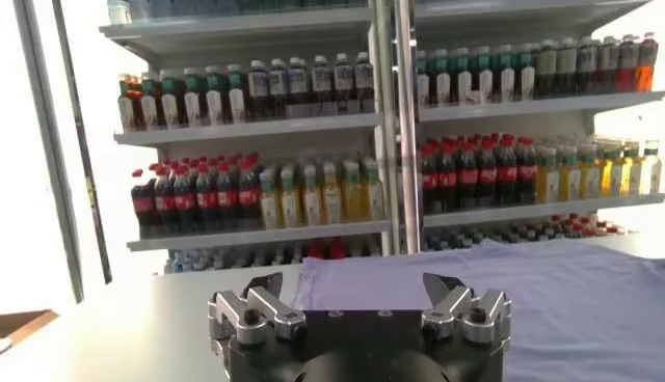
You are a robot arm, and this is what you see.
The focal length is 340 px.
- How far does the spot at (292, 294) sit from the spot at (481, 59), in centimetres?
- 103.5 cm
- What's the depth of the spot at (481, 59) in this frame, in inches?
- 45.3 in
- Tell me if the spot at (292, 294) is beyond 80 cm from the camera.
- no
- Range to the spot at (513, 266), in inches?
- 22.5 in
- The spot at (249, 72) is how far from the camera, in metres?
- 1.113 m
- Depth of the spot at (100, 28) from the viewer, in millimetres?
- 1068 mm
